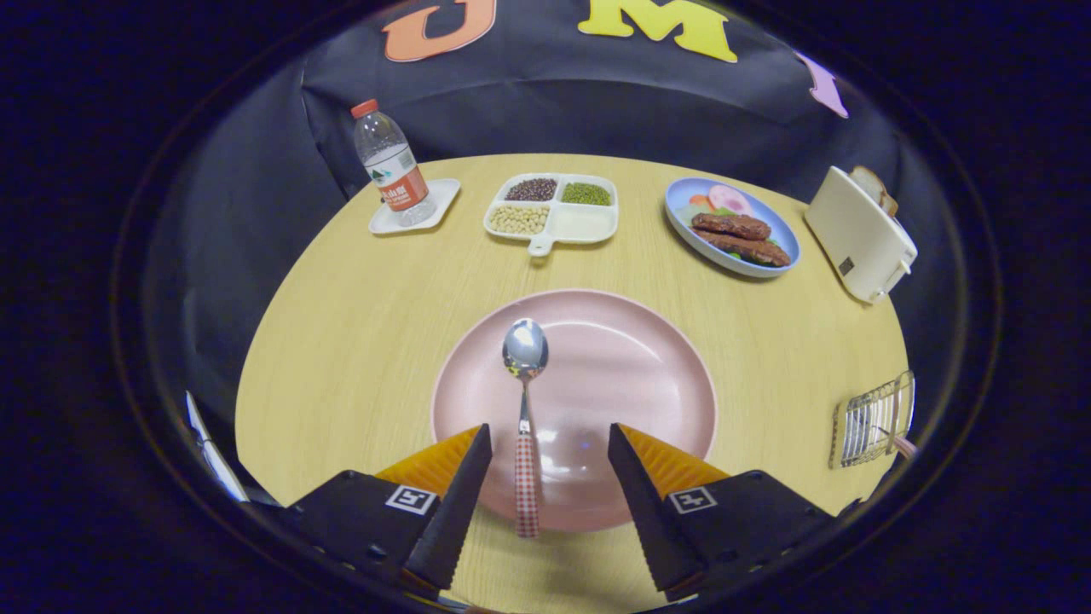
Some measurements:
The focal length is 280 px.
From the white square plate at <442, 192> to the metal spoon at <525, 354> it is thirty-four centimetres.
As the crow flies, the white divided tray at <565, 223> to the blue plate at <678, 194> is nineteen centimetres.
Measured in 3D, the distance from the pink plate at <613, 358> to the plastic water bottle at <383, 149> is thirty-seven centimetres.
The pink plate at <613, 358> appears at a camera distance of twenty-two centimetres.
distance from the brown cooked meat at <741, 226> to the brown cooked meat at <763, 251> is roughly five centimetres
